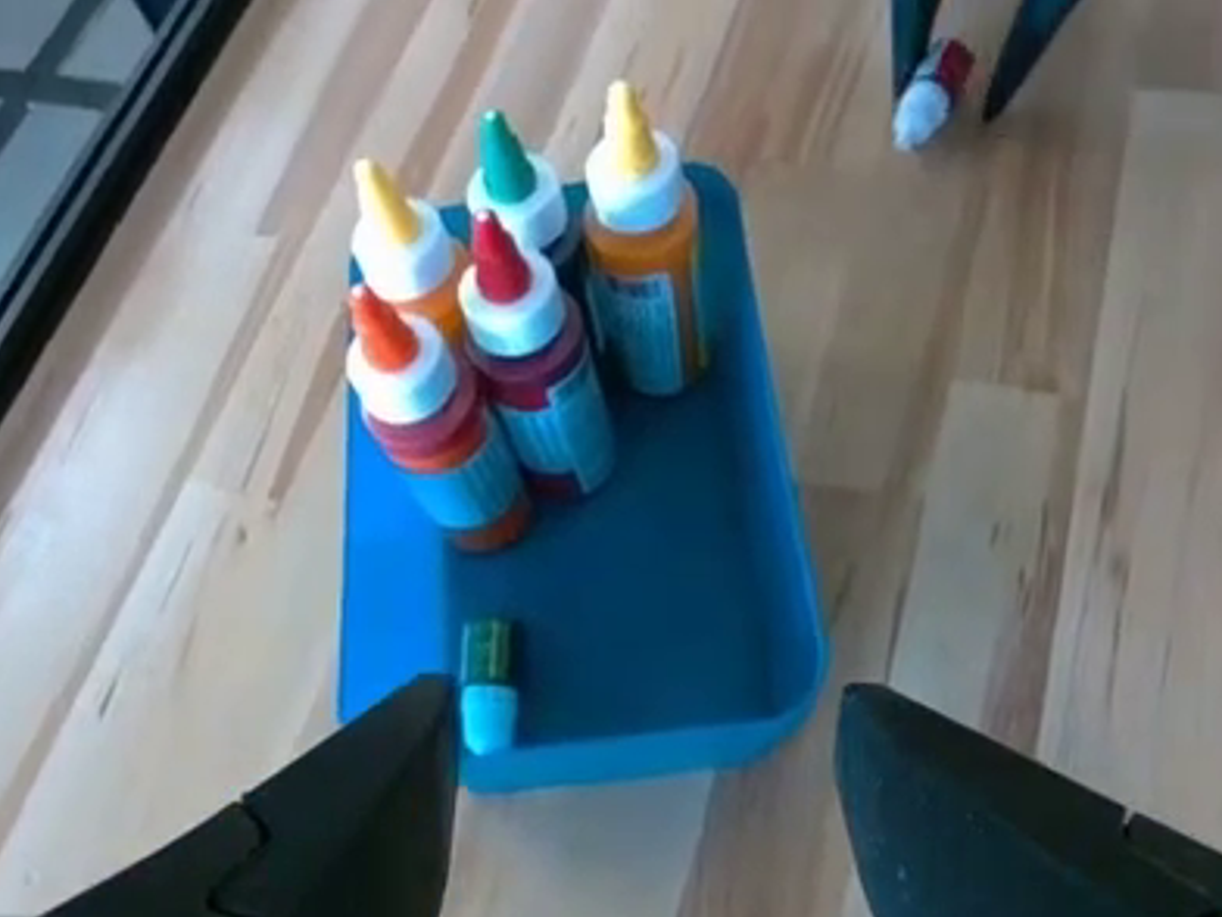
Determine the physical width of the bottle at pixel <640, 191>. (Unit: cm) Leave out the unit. 3.1
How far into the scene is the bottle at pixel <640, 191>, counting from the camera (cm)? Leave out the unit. 28.1
